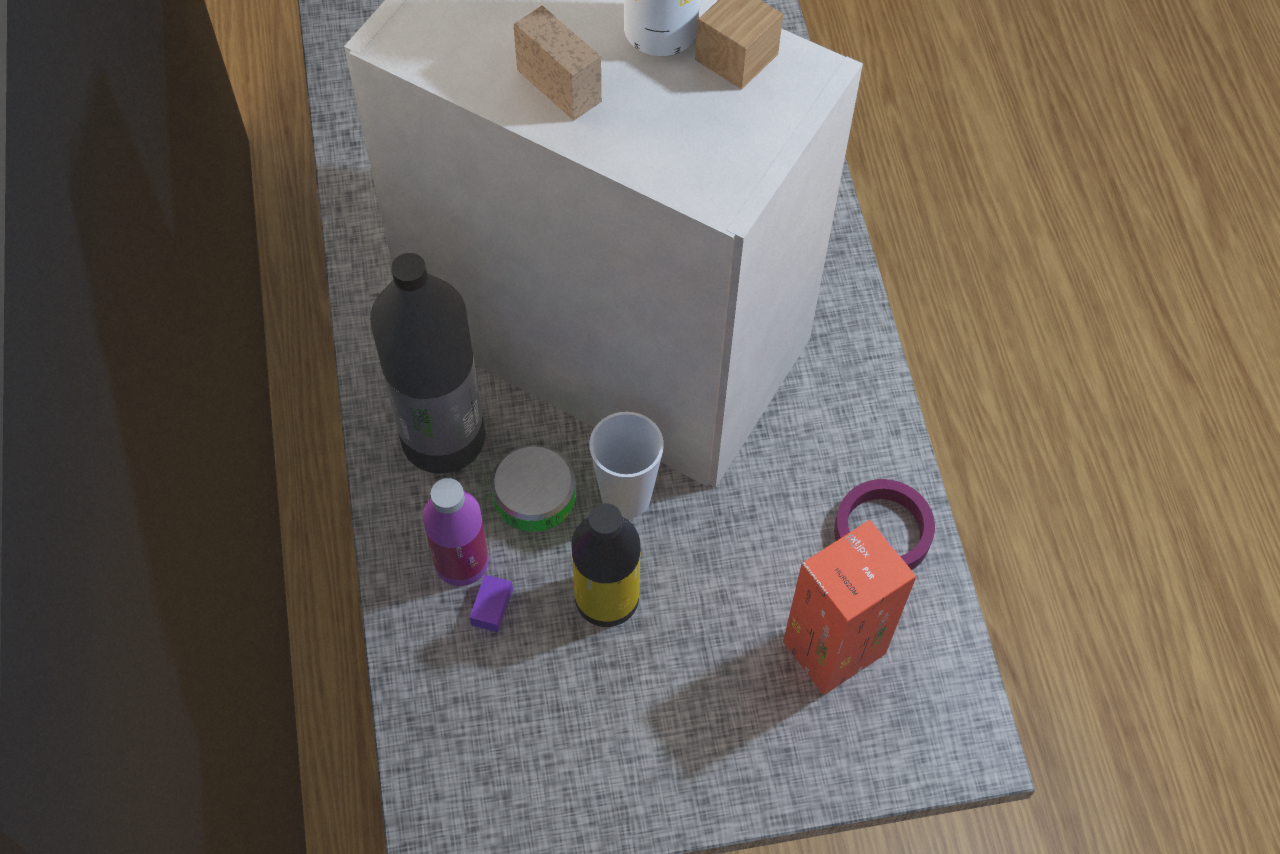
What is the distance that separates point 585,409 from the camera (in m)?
1.677

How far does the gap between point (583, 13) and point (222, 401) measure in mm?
1049

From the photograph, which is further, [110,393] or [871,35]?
[871,35]

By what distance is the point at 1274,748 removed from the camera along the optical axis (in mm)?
2473

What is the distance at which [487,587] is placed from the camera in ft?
5.219

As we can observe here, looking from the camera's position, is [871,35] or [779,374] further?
[871,35]

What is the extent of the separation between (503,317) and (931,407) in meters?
1.308

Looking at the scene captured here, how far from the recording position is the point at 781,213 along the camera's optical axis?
1.359 metres

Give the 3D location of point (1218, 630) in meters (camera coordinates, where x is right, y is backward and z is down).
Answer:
(0.913, -2.565, 0.321)

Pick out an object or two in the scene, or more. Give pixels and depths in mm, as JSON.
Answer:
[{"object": "cup", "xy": [626, 454], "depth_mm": 1636}]

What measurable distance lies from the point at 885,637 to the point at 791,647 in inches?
3.82

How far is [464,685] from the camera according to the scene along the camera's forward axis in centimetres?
156.3

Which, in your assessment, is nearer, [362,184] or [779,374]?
[779,374]

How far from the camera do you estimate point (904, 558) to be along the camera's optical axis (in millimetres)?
1606

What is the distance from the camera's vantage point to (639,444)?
1.615 metres

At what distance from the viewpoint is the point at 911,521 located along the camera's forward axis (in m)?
1.652

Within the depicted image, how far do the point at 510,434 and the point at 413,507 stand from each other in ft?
0.419

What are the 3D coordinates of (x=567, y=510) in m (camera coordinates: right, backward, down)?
(-0.073, -1.635, 0.084)
